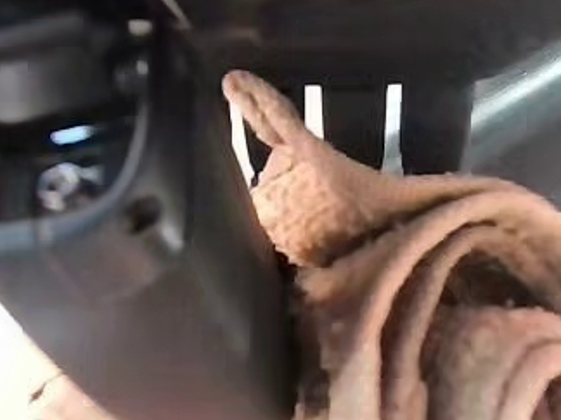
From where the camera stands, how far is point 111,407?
68 millimetres

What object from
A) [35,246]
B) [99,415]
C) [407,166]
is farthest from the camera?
[407,166]

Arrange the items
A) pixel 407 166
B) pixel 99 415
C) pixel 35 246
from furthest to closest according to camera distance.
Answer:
pixel 407 166
pixel 99 415
pixel 35 246

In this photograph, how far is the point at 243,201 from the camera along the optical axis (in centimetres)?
6.4

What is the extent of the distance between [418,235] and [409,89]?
33 mm

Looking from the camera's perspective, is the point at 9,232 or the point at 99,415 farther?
the point at 99,415

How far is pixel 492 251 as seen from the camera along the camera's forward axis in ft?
0.257

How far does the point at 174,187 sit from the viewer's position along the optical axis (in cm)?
5.2

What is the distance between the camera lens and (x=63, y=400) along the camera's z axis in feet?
0.267

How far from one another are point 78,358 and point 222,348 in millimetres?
17

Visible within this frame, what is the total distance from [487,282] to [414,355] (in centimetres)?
1.9

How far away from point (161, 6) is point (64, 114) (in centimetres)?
1.5

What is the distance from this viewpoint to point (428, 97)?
94mm

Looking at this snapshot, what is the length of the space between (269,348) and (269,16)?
0.041 meters

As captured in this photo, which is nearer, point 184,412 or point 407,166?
point 184,412

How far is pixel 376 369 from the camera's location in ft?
0.224

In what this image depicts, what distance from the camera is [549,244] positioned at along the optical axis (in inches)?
3.06

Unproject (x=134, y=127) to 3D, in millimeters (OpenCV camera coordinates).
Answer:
(-14, -8, 52)

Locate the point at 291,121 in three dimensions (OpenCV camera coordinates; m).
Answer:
(0.002, -0.015, 0.087)

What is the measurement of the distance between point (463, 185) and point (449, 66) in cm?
2.0

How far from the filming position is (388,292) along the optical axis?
7.0 centimetres

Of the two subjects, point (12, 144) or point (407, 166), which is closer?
point (12, 144)

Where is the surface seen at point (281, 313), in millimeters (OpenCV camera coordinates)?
(0, 14, 72)
